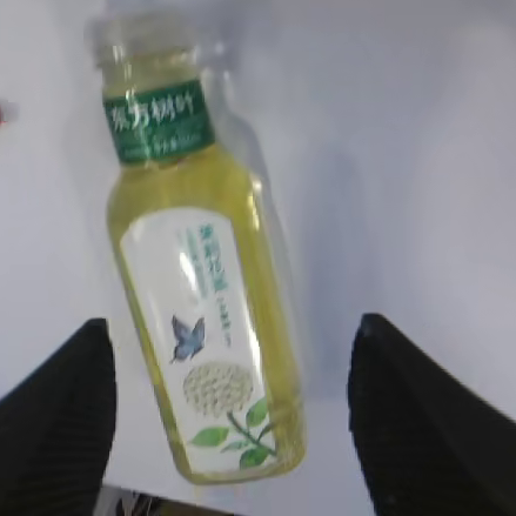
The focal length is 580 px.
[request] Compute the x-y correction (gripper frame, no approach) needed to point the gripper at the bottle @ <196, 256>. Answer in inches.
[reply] Left by 0.4 inches and down by 1.3 inches
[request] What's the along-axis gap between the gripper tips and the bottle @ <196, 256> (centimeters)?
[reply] About 9.1 centimeters
